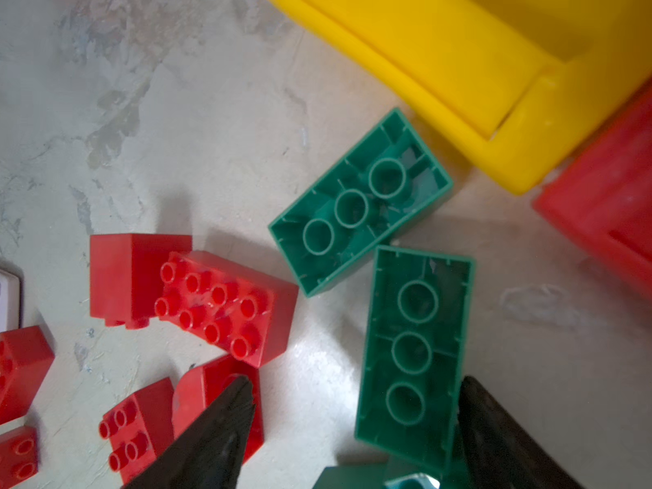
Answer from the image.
Input: Where does the green brick near column 423, row 284 lie vertically with respect to the gripper's line of approach, according to the wrist camera?
Output: Up: 1.4 inches.
Input: need to line the fingers up with the green brick near column 423, row 284, which way, left or right?
Output: Right.
Input: How much up-down offset separates the red container near column 648, row 201 from the TCP's approach line in the tool frame?
Output: Up: 2.7 inches.
Input: Determine whether the red container near column 648, row 201 is positioned to the right of the gripper in the frame.
Output: Yes.
Input: Estimate how much forward motion is left before the fingertips draw even with the green brick near column 423, row 284.
Output: ~0.5 inches.
